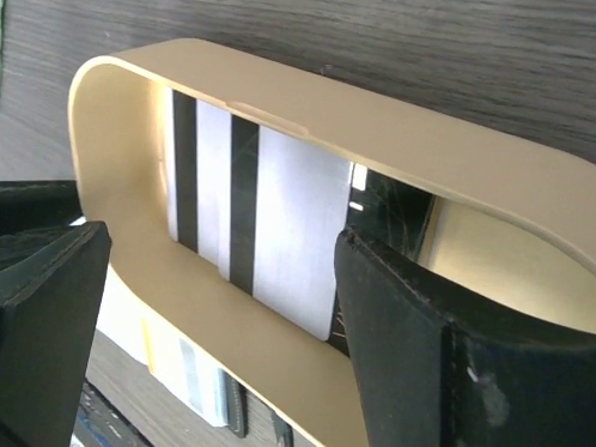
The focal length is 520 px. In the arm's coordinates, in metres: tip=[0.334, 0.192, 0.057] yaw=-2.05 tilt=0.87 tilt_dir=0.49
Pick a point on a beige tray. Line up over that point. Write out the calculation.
Beige tray: at (549, 239)
Where the gripper would land: (285, 197)
Error right in the image ≈ 0.078 m
Error up in the image ≈ 0.032 m, ignoring height (the point only appears below the landing spot because of the viewpoint)
Image right, in the arm's axes = (cos(yaw), sin(yaw)) = (cos(-2.05), sin(-2.05)) = (-0.461, -0.887)
Image up, in the arm's axes = (-sin(yaw), cos(yaw)) = (0.887, -0.461)
Move = error right * image right + error up * image up = 0.078 * (-0.461, -0.887) + 0.032 * (0.887, -0.461) = (-0.008, -0.084) m
Goal = tip + move = (0.334, 0.192) + (-0.008, -0.084) = (0.326, 0.108) m
Length of the move = sqrt((-0.008)^2 + (-0.084)^2) = 0.084 m
Already lined up (within 0.02 m)? 0.084 >= 0.02, so no
